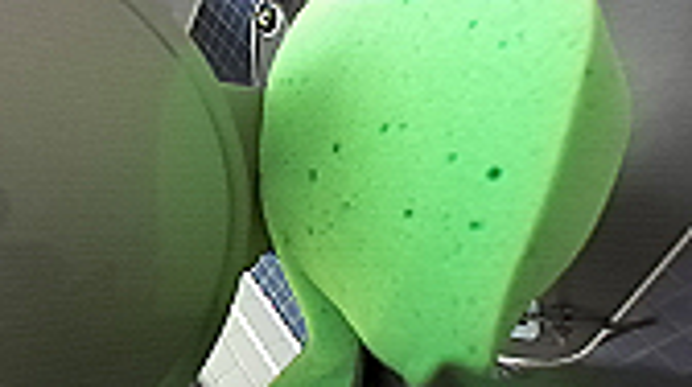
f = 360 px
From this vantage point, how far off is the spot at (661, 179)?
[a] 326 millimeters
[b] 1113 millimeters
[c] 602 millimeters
[a]
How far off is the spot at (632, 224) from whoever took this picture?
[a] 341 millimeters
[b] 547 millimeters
[a]
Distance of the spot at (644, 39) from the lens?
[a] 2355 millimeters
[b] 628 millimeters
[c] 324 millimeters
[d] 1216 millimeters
[c]
